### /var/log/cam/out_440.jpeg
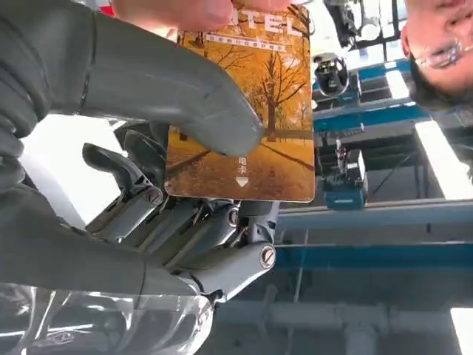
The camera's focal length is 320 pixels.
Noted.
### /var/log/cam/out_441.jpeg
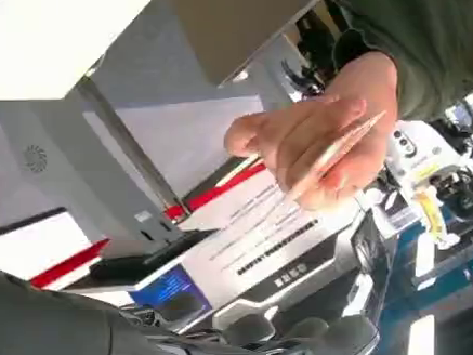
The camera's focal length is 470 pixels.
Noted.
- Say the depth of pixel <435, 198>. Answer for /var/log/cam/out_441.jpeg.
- 6.6 feet
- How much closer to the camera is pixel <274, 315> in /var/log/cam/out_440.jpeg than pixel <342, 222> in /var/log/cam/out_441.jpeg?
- 20.1 feet
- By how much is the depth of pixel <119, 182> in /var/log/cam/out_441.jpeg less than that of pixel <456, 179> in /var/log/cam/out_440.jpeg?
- 2.5 feet
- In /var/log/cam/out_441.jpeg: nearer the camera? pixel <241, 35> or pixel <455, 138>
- Pixel <241, 35>
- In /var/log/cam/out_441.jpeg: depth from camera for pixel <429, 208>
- 6.5 feet
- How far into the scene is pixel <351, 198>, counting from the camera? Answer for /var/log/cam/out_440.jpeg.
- 6.9 feet
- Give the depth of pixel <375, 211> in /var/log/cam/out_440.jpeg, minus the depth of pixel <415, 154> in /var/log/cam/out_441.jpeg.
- 1.1 feet
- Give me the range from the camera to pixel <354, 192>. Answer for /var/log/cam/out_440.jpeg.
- 6.8 feet
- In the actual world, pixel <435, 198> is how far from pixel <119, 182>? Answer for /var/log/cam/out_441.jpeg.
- 4.4 feet
